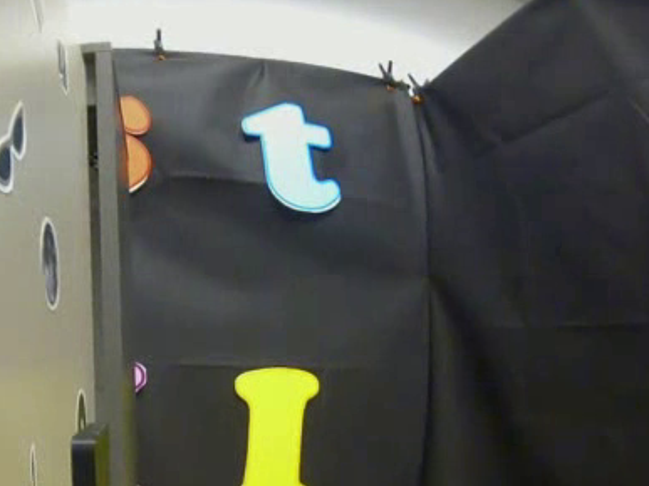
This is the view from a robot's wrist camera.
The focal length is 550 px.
[request] Please report the distance between the lens and the spot at <254, 144>.
[reply] Around 106.1 cm.
[request] Distance of the spot at <153, 141> from the lens?
[reply] Around 97.0 cm.
[request] Work out whether the spot at <138, 220> or the spot at <416, 421> is the more distant one.
[reply] The spot at <416, 421>.
[request] How far away from the viewer does the spot at <104, 386> sit?
[reply] Around 37.1 cm.
[request] Distance of the spot at <527, 141> from the lens?
[reply] Around 92.6 cm.
[request] Measure how far the spot at <416, 421> and the spot at <502, 89> are from each other.
[reply] Around 75.7 cm.
[request] Where along the depth axis is the spot at <502, 89>, counting from the camera?
[reply] Around 98.2 cm.
[request] how far is it the spot at <254, 144> to the spot at <153, 141>
[reply] Around 19.8 cm.
